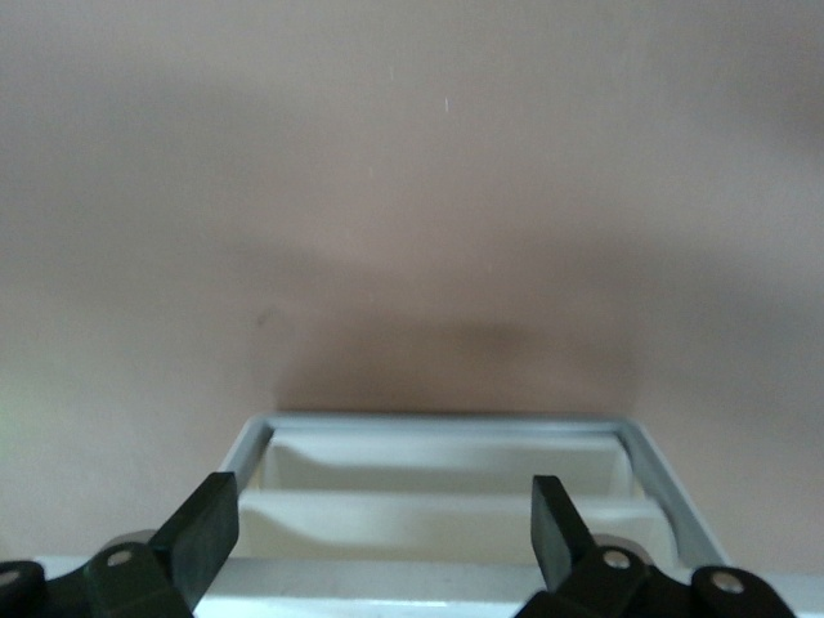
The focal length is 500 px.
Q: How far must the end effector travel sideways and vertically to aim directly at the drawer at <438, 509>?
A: right: 23 millimeters and down: 64 millimeters
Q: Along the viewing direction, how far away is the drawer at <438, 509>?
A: about 295 millimeters
